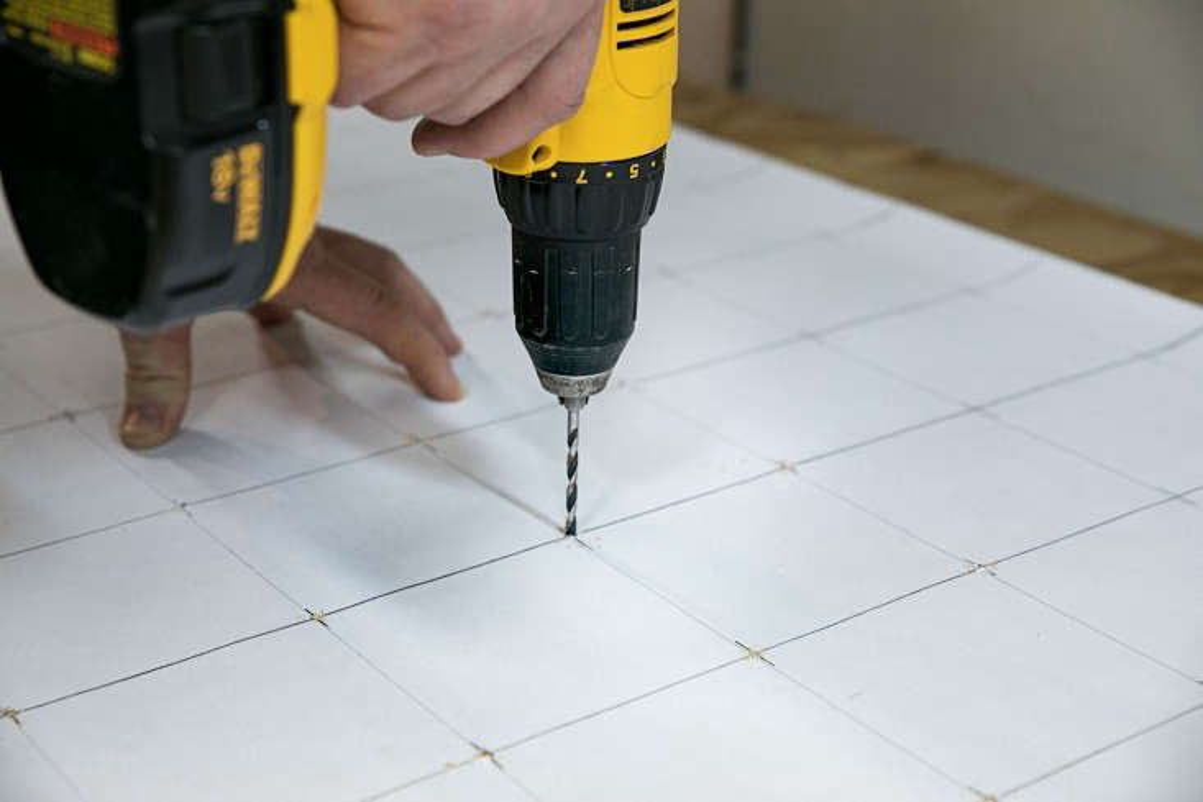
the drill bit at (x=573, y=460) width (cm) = 0.4
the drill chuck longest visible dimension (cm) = 7.4
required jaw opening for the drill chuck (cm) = 3.9
